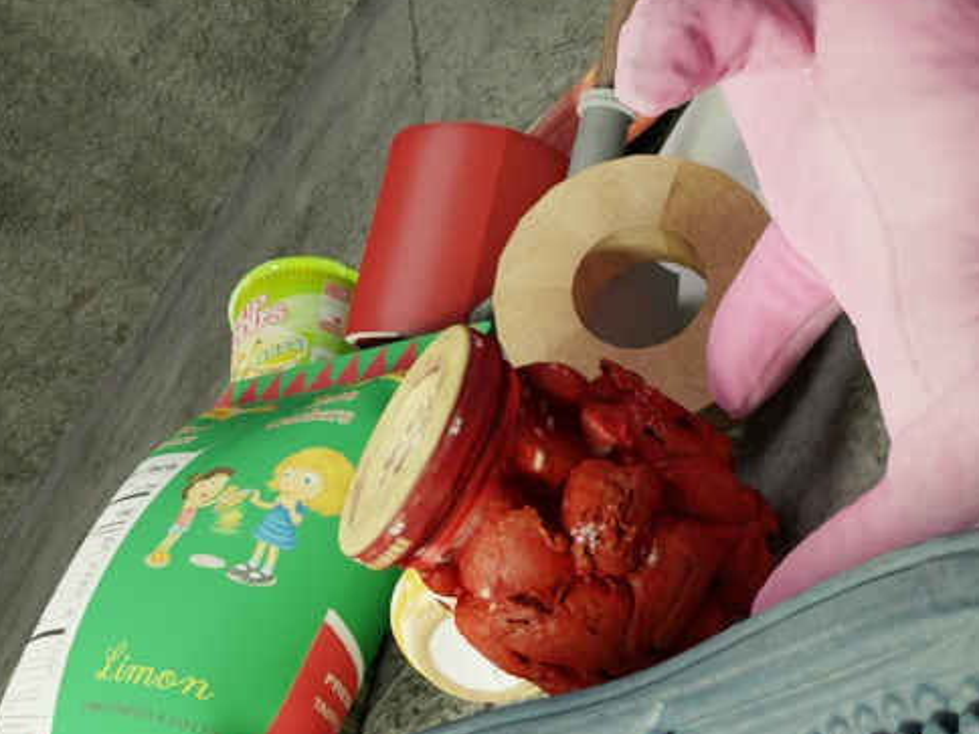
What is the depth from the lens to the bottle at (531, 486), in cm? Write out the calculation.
Opposite edges: (400, 384), (744, 619)
Actual size across the line of sight ≈ 11.6 cm
Size in the image = √((744 - 400)² + (619 - 384)²) = 417 px
Focal length ≈ 1860 px
Depth = focal length · actual size / size in the image = 1860 · 11.6 / 417 = 51.7 cm
